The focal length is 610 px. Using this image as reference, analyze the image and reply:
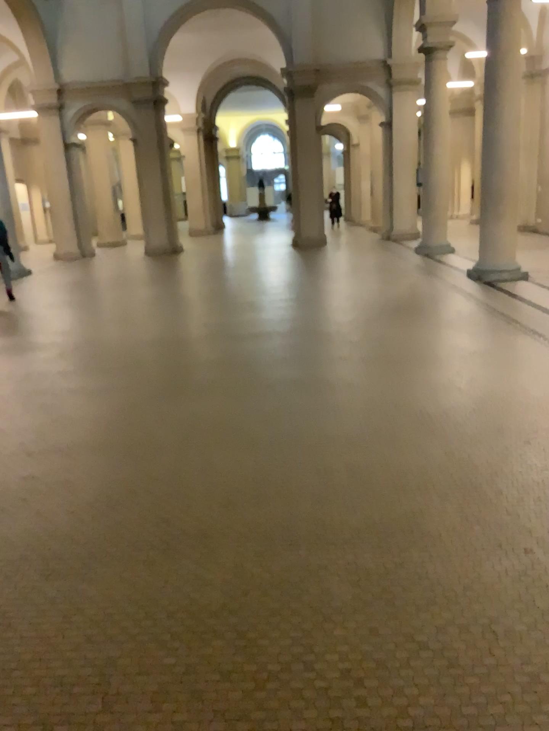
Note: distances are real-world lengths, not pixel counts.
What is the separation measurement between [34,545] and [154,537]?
558 mm

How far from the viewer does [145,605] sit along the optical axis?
2371 mm

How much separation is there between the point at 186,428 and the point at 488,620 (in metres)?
2.43

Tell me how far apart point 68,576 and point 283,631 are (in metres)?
0.99

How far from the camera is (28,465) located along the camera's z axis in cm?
372

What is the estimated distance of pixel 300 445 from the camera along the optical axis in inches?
149

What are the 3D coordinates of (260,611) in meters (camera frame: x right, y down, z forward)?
(-0.05, 0.95, 2.30)

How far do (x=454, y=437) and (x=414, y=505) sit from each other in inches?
36.0

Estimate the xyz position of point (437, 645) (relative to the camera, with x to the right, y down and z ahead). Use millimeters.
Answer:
(557, 978, 2084)

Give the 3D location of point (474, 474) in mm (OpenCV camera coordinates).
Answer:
(1078, 625, 3291)

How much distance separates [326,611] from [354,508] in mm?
797

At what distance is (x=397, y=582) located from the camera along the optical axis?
242 cm

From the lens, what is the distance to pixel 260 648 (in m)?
2.11

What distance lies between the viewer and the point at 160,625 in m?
2.25

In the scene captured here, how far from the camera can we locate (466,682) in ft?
6.33

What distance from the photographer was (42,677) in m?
2.05

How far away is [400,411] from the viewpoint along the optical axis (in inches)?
167

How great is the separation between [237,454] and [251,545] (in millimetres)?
1017
